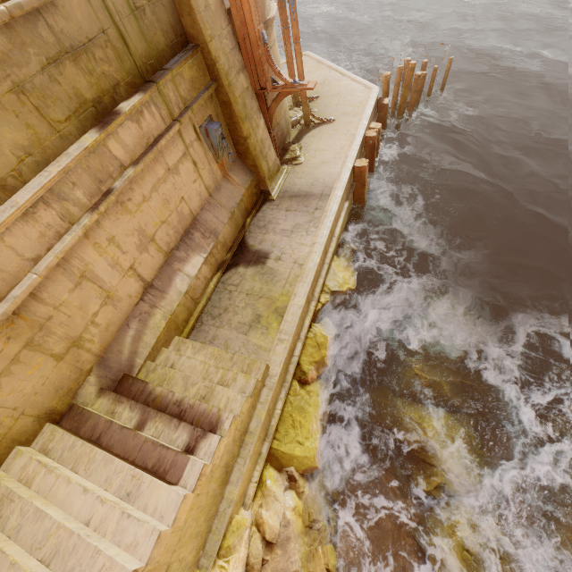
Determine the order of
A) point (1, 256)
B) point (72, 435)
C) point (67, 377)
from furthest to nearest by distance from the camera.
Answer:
point (67, 377) > point (72, 435) > point (1, 256)

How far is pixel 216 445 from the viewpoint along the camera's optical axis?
165 inches

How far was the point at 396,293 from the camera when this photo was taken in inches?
349

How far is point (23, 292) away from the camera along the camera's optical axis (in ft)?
12.3

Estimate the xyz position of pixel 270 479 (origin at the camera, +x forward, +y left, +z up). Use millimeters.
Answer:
(5641, 308, -3816)

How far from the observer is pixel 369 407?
682 centimetres

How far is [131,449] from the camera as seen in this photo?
165 inches

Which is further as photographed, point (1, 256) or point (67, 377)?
point (67, 377)

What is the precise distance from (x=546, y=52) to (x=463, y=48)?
4.07 m

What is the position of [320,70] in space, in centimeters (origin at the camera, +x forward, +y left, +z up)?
(1307, -157, 986)

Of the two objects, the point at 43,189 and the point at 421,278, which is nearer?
the point at 43,189

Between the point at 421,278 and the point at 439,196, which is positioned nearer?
the point at 421,278

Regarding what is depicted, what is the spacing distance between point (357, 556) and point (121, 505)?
4.39m

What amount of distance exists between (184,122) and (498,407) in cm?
918

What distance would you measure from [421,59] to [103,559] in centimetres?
2371

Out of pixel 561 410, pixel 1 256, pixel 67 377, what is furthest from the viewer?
pixel 561 410

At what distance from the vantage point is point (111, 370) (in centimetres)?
520

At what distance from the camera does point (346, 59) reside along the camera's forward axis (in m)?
18.9

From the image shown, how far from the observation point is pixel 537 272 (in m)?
8.41

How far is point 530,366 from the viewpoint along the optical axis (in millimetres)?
6859

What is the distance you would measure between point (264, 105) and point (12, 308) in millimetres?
7394

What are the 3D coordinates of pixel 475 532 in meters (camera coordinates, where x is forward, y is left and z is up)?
(5.20, -3.44, -4.48)

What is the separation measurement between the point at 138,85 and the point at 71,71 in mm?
1180
